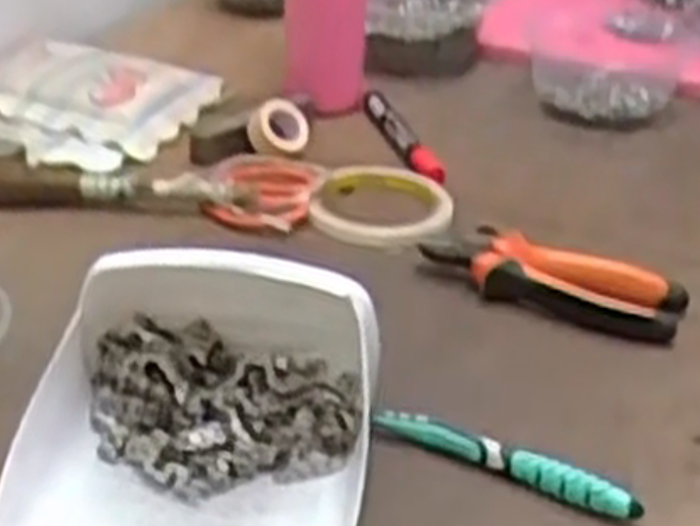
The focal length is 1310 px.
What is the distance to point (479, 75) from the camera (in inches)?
43.02

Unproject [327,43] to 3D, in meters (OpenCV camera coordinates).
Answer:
(-0.018, -0.178, 1.057)

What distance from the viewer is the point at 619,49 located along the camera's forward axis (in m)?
1.11

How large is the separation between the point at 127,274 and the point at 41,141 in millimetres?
324

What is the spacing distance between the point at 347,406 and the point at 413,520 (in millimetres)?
61

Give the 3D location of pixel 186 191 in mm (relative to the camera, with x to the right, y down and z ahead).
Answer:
(-106, -46, 846)

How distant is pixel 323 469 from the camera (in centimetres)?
60.9

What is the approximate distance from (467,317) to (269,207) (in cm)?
16.1

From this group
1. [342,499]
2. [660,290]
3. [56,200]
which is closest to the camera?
[342,499]

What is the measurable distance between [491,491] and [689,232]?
304 millimetres

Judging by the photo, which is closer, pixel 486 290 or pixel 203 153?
pixel 486 290

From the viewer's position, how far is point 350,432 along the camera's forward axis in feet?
2.04

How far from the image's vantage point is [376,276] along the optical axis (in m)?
0.81

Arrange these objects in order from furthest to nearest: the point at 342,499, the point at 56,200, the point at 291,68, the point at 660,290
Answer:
the point at 291,68
the point at 56,200
the point at 660,290
the point at 342,499

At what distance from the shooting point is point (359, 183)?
88.6cm

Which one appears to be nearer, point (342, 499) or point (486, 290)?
point (342, 499)

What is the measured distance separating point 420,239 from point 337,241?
52 millimetres

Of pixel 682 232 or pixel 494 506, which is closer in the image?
pixel 494 506

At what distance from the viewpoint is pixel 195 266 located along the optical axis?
61.5 centimetres

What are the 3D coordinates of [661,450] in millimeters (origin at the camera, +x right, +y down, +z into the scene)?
(150, 90, 663)

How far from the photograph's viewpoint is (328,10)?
1.03 metres

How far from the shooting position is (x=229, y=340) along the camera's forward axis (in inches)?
26.18

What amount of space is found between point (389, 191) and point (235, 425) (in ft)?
0.99
